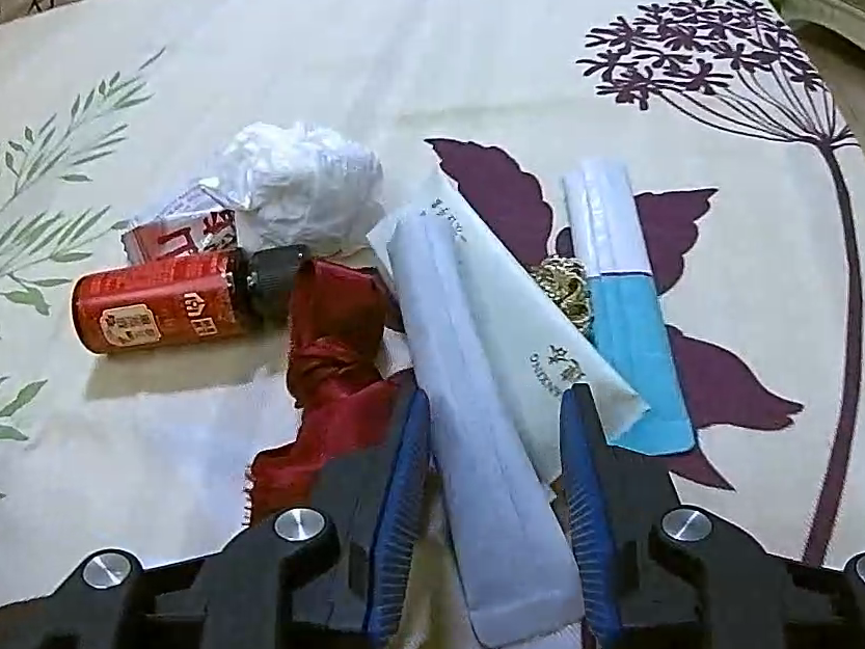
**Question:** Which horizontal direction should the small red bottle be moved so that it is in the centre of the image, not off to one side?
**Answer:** right

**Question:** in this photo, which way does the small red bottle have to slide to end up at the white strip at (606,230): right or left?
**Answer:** right

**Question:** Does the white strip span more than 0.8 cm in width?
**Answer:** Yes.

